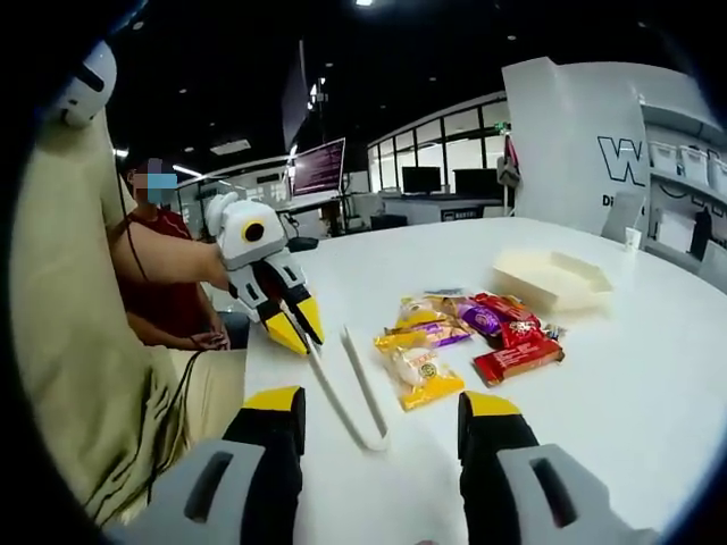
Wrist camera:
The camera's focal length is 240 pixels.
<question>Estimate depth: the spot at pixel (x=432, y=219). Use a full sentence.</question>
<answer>The camera sees the spot at pixel (x=432, y=219) at a depth of 231.5 centimeters.</answer>
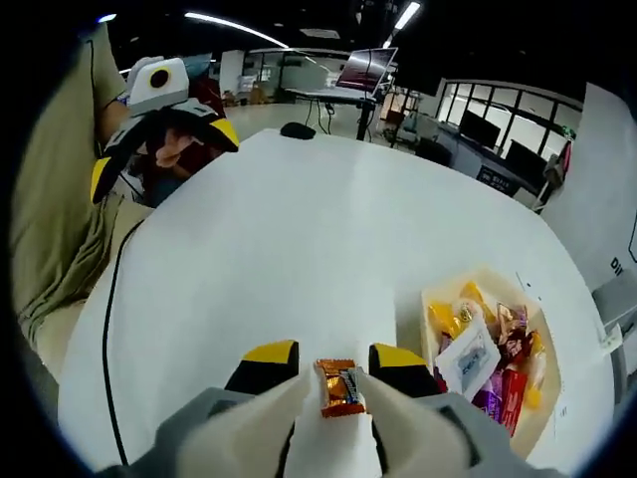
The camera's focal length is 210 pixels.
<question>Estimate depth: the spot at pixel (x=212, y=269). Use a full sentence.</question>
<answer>The camera sees the spot at pixel (x=212, y=269) at a depth of 18.4 centimeters.</answer>
